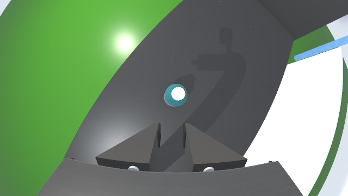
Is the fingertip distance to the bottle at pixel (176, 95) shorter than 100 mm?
No
